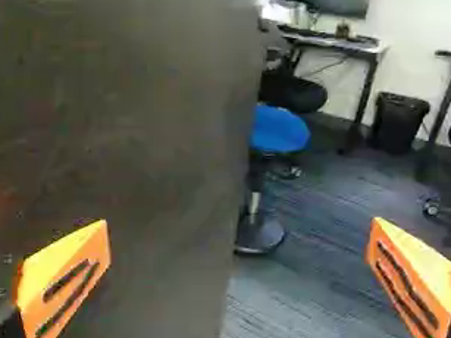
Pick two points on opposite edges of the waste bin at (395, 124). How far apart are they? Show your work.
Actual size: about 32.5 cm
Edges: (373, 119), (417, 129)
Apparent size = sqrt((417 - 373)^2 + (129 - 119)^2) = 45 px
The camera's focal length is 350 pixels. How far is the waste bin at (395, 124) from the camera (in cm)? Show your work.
Depth = focal length * actual size / apparent size = 350 * 32.5 / 45 = 252.8 cm
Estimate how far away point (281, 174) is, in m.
2.161
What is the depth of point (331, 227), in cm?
173.0
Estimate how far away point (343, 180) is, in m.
2.188
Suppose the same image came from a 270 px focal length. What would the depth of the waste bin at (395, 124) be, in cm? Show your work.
Depth = focal length * actual size / apparent size = 270 * 32.5 / 45 = 195.0 cm
